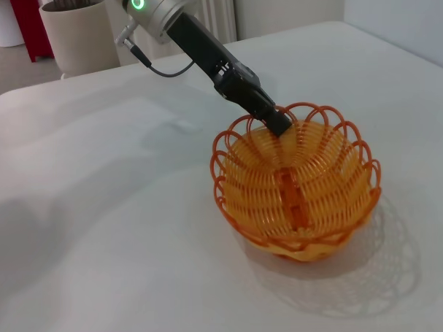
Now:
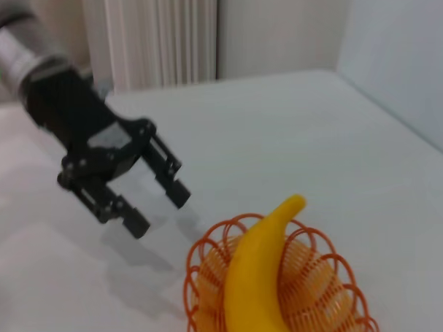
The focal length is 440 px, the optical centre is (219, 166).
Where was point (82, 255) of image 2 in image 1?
[131, 164]
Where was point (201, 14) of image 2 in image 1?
[221, 0]
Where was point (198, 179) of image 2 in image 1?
[225, 105]
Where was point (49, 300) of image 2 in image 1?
[108, 195]
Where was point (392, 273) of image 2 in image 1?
[403, 146]
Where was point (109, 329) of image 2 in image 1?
[159, 207]
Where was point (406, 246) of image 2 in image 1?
[417, 127]
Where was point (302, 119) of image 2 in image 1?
[318, 50]
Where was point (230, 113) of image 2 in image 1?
[251, 55]
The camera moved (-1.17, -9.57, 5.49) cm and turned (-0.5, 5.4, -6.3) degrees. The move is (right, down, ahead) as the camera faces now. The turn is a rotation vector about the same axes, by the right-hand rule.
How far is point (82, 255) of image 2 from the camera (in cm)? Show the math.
In image 1: (131, 164)
Lens distortion: small
Corrected for the turn = (131, 164) rotated by (0.5, -5.4, 6.3) degrees = (88, 148)
Disparity in y = 148 - 255 = -107 px
Pixels from centre = 148 - 166 = -18 px
Depth = (focal length × move down - pixels from centre × move ahead) / disparity = (440 × (-9.57) - (-18) × 5.49) / (-107) = (-4210.8 - (-98.82)) / (-107) = -4111.98 / (-107) = 38.4 cm
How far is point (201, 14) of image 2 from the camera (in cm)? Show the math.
In image 1: (221, 0)
Lens distortion: small
Corrected for the turn = (221, 0) rotated by (0.5, -5.4, 6.3) degrees = (198, -6)
Disparity in y = -6 - 14 = -20 px
Pixels from centre = -6 - 166 = -172 px
Depth = (focal length × move down - pixels from centre × move ahead) / disparity = (440 × (-9.57) - (-172) × 5.49) / (-20) = (-4210.8 - (-944.28)) / (-20) = -3266.52 / (-20) = 163.3 cm
